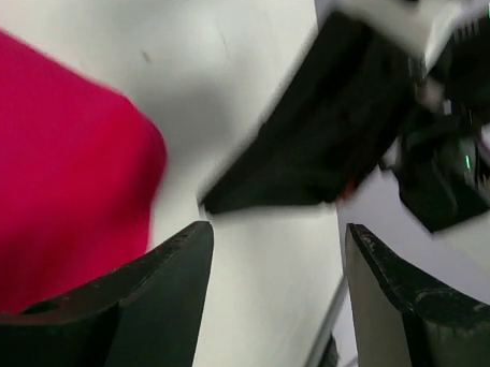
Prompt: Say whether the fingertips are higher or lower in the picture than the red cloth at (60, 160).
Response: Lower.

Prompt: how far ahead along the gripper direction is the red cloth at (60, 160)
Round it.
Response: Approx. 2 in.

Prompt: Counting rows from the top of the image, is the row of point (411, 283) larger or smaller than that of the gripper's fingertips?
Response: Larger.

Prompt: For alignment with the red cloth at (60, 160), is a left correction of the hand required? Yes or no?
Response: Yes.

